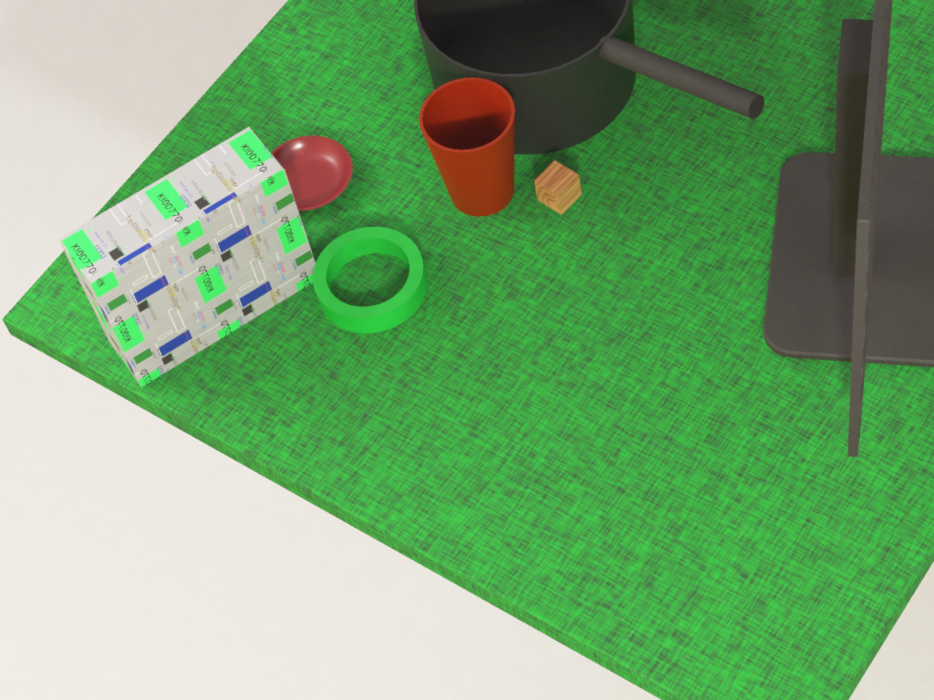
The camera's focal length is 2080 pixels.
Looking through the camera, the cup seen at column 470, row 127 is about 1.90 m away.
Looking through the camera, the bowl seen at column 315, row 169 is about 1.97 m away.
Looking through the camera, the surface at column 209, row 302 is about 1.83 m away.
